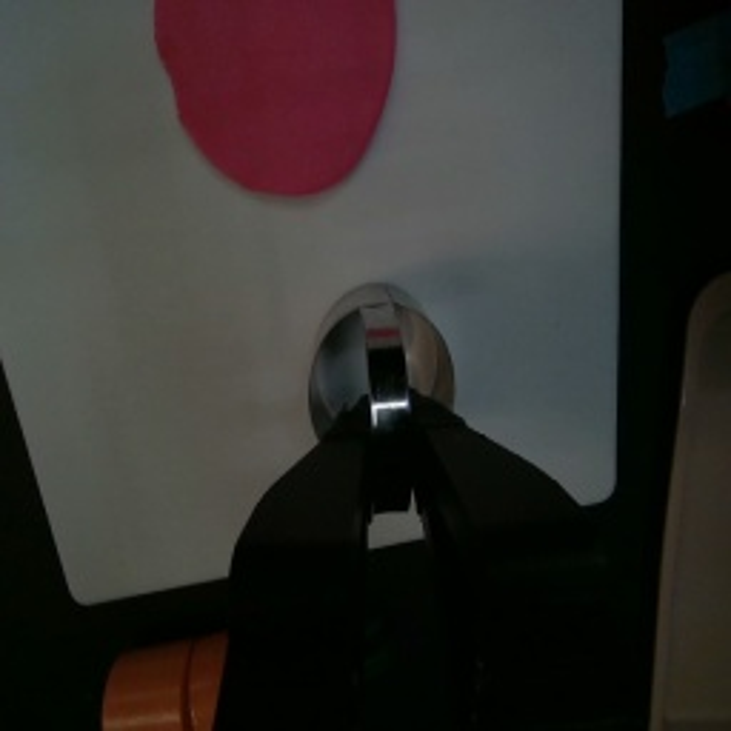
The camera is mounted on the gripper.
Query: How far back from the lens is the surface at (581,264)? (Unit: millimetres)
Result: 206
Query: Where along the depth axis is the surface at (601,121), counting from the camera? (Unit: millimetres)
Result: 194
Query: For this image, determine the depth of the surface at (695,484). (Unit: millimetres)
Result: 227
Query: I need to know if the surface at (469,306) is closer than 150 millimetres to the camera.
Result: Nope.
